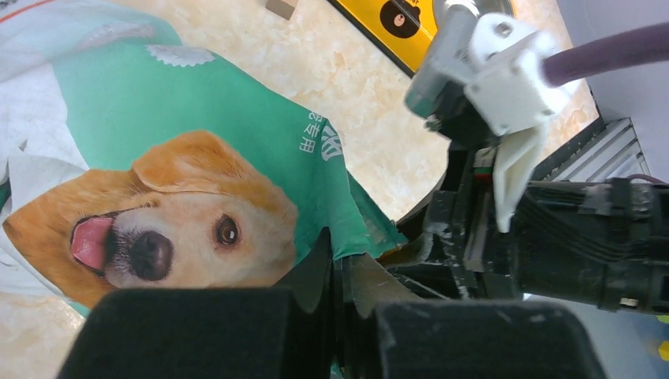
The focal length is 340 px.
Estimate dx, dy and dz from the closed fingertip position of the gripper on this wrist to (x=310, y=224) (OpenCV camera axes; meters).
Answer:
(-0.015, -0.002, 0.020)

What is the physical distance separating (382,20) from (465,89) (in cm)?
37.2

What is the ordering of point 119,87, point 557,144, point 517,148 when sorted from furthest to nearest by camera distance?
1. point 557,144
2. point 119,87
3. point 517,148

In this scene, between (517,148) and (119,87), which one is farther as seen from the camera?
(119,87)

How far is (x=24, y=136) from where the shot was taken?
18.3 cm

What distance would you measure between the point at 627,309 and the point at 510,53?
4.82 inches

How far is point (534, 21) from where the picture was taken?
1.826 ft

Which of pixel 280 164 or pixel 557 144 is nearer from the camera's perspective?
pixel 280 164

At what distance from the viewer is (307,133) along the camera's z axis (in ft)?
0.579

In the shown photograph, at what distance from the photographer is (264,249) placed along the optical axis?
0.575ft

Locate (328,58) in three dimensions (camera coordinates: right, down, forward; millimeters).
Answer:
(-14, -161, 421)

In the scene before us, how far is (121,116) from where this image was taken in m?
0.180

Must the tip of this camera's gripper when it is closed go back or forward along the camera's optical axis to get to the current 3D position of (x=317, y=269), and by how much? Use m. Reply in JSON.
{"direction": "back", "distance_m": 0.054}

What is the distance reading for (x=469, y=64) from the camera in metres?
0.110

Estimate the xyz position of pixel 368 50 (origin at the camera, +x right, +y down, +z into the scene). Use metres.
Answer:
(0.036, -0.180, 0.441)

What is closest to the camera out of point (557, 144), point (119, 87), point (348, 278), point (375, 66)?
point (348, 278)

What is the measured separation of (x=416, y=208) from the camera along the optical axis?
0.225 m

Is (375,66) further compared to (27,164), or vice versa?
(375,66)

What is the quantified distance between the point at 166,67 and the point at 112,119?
0.040 metres

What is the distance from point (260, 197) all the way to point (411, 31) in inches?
13.50

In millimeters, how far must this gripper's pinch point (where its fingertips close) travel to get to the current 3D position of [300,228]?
31

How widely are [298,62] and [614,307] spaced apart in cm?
37.1

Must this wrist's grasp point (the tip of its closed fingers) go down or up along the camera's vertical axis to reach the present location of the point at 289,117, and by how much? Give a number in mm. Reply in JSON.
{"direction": "up", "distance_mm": 57}

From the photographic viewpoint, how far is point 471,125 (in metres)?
0.113

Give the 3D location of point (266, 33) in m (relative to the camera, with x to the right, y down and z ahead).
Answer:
(-0.085, -0.180, 0.392)

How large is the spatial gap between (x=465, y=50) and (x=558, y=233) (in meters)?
0.087

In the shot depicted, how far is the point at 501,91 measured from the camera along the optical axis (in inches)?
3.63
